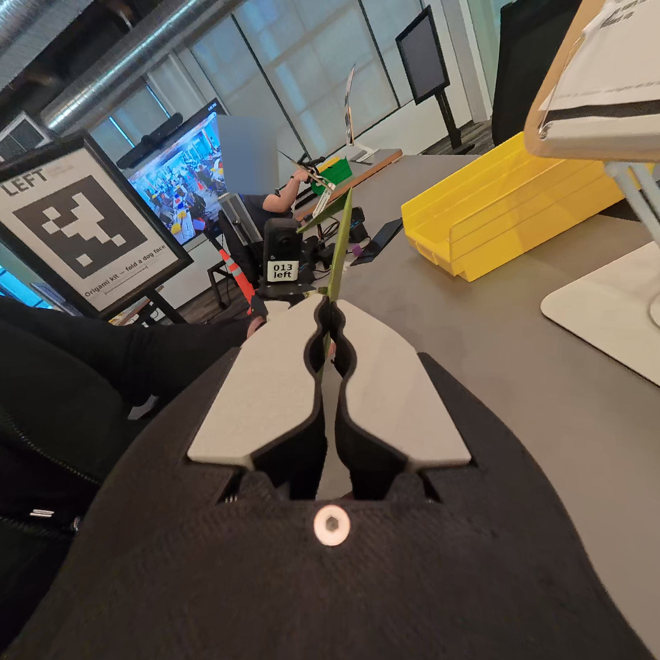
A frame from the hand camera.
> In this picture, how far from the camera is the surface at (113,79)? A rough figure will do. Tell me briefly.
About 3.4 meters from the camera.
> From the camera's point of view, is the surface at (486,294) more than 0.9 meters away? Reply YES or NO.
NO
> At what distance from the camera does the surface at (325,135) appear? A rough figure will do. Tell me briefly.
4.5 meters or so.
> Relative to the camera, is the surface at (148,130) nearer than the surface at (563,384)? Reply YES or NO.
NO
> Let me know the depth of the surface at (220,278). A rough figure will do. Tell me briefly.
4.9 meters from the camera.
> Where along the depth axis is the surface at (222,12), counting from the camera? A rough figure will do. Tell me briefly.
Its depth is about 3.7 meters.
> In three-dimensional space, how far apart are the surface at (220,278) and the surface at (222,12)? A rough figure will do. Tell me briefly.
approx 3.5 meters
